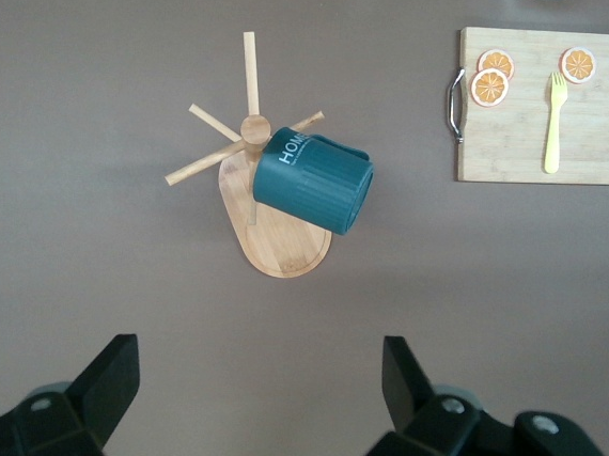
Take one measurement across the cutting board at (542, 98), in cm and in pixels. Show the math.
Physical size: about 23.7 cm
Opposite edges: (541, 181), (544, 31)
Size in pixels = sqrt((544 - 541)^2 + (181 - 31)^2) = 150 px
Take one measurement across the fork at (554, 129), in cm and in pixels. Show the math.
Physical size: about 15.8 cm
Opposite edges: (551, 173), (560, 73)
Size in pixels = sqrt((560 - 551)^2 + (173 - 73)^2) = 100 px
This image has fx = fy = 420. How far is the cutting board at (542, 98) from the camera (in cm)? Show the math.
Distance from the camera = focal length * physical size / size in pixels = 420 * 23.7 / 150 = 66.4 cm
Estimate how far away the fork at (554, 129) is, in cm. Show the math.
Distance from the camera = focal length * physical size / size in pixels = 420 * 15.8 / 100 = 66.4 cm
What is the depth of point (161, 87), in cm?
61.2
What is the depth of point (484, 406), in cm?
66.4
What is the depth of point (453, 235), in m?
0.66
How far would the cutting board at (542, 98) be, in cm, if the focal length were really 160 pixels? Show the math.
Distance from the camera = focal length * physical size / size in pixels = 160 * 23.7 / 150 = 25.3 cm
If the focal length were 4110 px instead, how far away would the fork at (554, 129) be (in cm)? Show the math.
Distance from the camera = focal length * physical size / size in pixels = 4110 * 15.8 / 100 = 649.4 cm
